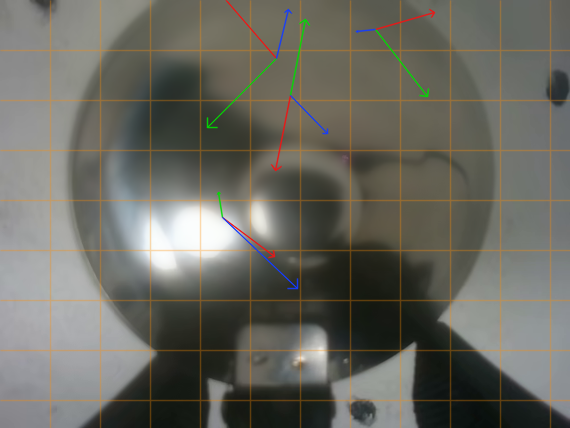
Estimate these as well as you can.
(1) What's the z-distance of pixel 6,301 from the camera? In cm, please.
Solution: 18.7 cm
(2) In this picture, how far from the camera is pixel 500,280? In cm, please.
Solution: 19.5 cm
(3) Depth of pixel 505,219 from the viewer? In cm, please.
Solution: 19.2 cm
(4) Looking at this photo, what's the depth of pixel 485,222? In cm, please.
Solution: 18.5 cm
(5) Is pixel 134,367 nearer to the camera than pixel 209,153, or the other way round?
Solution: pixel 209,153
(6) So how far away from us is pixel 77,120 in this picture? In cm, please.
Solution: 17.8 cm
